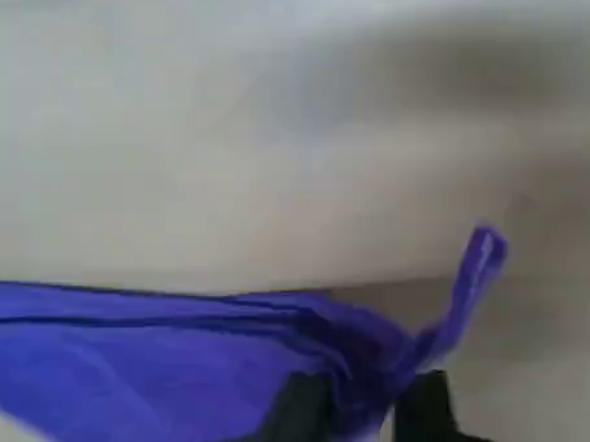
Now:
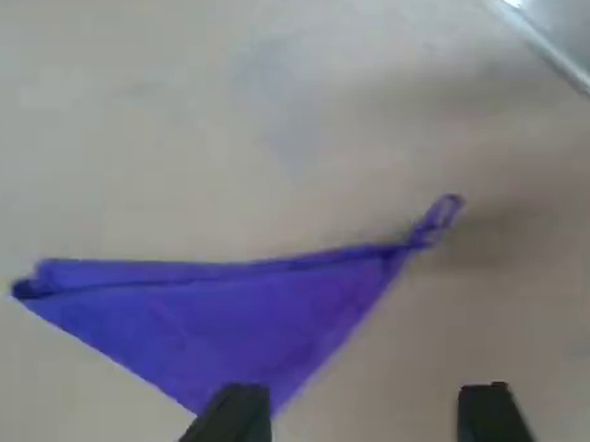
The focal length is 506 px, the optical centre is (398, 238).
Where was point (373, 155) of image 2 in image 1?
[442, 132]
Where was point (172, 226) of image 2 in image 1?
[112, 234]
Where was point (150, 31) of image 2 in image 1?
out of view
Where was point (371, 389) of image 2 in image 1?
out of view
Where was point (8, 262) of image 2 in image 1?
out of view
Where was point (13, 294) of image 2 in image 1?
out of view
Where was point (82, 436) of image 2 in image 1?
out of view
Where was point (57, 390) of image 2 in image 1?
out of view
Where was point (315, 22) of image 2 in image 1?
out of view
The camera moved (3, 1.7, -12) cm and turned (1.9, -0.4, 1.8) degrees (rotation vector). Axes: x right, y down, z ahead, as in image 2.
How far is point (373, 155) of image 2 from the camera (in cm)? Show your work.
Match in image 1: (442, 132)
Lens distortion: small
Without the rotation = (442, 132) rotated by (-1.9, 0.4, -1.8) degrees = (442, 148)
Shift in x = 442 - 373 = 69 px
Pixels from centre = 442 - 398 = 44 px
Depth = (focal length × move right - pixels from centre × move ahead) / shift = (506 × 3 - 44 × (-12)) / 69 = (1518 - (-528)) / 69 = 2046 / 69 = 29.7 cm
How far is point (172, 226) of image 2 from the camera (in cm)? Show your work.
Match in image 1: (112, 234)
Lens distortion: small
Without the rotation = (112, 234) rotated by (-1.9, 0.4, -1.8) degrees = (117, 260)
Shift in x = 117 - 172 = -55 px
Pixels from centre = 117 - 398 = -281 px
Depth = (focal length × move right - pixels from centre × move ahead) / shift = (506 × 3 - (-281) × (-12)) / (-55) = (1518 - 3372) / (-55) = -1854 / (-55) = 33.7 cm
